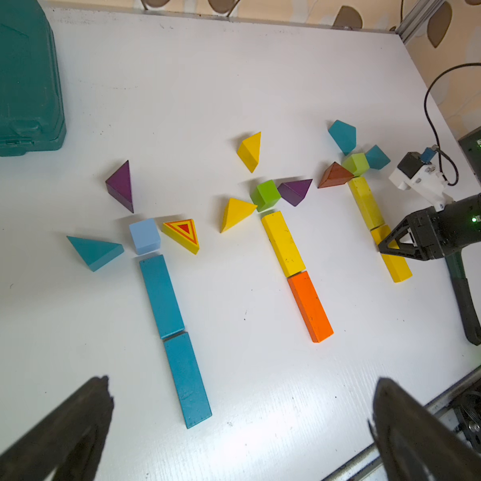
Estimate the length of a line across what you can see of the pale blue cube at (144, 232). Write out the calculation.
Real size: about 3.6 cm
Edges: (141, 221), (150, 252)
Apparent size = sqrt((150 - 141)^2 + (252 - 221)^2) = 32 px
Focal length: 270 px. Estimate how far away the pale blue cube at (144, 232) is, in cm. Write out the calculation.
Distance from the camera = focal length * real size / apparent size = 270 * 3.6 / 32 = 30.4 cm
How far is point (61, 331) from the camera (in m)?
0.291
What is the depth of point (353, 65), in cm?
59.8
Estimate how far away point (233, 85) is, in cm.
47.1
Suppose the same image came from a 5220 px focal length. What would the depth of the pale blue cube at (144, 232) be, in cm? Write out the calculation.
Distance from the camera = focal length * real size / apparent size = 5220 * 3.6 / 32 = 587.2 cm
